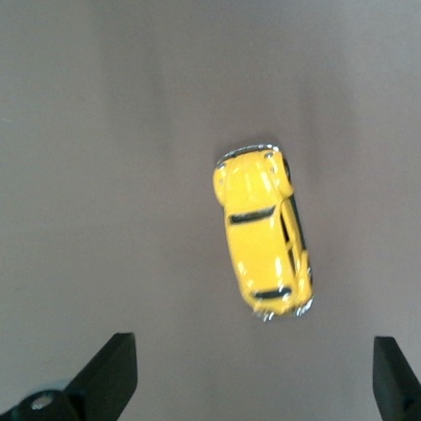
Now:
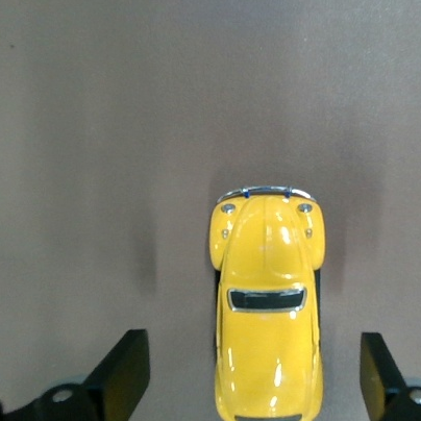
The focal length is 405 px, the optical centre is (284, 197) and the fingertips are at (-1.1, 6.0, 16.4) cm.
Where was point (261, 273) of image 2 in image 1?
[245, 202]
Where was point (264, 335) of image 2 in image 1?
[253, 237]
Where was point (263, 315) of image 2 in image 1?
[250, 225]
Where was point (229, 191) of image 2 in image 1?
[225, 157]
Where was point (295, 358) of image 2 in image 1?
[275, 249]
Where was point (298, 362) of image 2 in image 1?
[278, 251]
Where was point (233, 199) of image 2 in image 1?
[225, 160]
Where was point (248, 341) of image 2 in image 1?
[245, 243]
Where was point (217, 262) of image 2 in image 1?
[221, 201]
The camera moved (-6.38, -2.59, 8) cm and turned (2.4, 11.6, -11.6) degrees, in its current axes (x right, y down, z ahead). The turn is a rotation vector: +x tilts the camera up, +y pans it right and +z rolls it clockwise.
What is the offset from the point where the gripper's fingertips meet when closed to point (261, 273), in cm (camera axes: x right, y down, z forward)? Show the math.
Same point in image 1: (245, 202)
Lens distortion: small
With the camera's turn undone = (245, 202) rotated by (-2.4, -11.6, 11.6) degrees = (158, 203)
Disparity in x = 158 - 261 = -103 px
Pixels from centre = 158 - 284 = -126 px
Depth = (focal length * move right - pixels from centre * move ahead) / disparity = (405 * (-6.38) - (-126) * 8) / (-103) = (-2583.9 - (-1008)) / (-103) = -1575.9 / (-103) = 15.3 cm
Right of the camera = (x - centre x) * depth / focal length = (261 - 284) * 15.3 / 405 = -0.9 cm
Down from the camera = (y - centre y) * depth / focal length = (273 - 197) * 15.3 / 405 = 2.9 cm
From the fingertips = (right, down, depth) - fingertips = (-0.9, 2.9, 15.3) - (-1.1, 6.0, 16.4) = (0.2, -3.1, -1.1) cm
Is that point where the fingertips would close? no
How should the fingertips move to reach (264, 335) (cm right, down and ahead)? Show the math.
Same point in image 1: (253, 237)
Lens distortion: small
With the camera's turn undone = (253, 237) rotated by (-2.4, -11.6, 11.6) degrees = (159, 240)
Disparity in x = 159 - 264 = -105 px
Pixels from centre = 159 - 284 = -125 px
Depth = (focal length * move right - pixels from centre * move ahead) / disparity = (405 * (-6.38) - (-125) * 8) / (-105) = (-2583.9 - (-1000)) / (-105) = -1583.9 / (-105) = 15.1 cm
Right of the camera = (x - centre x) * depth / focal length = (264 - 284) * 15.1 / 405 = -0.7 cm
Down from the camera = (y - centre y) * depth / focal length = (335 - 197) * 15.1 / 405 = 5.1 cm
From the fingertips = (right, down, depth) - fingertips = (-0.7, 5.1, 15.1) - (-1.1, 6.0, 16.4) = (0.4, -0.9, -1.3) cm
Is that point where the fingertips would close? yes
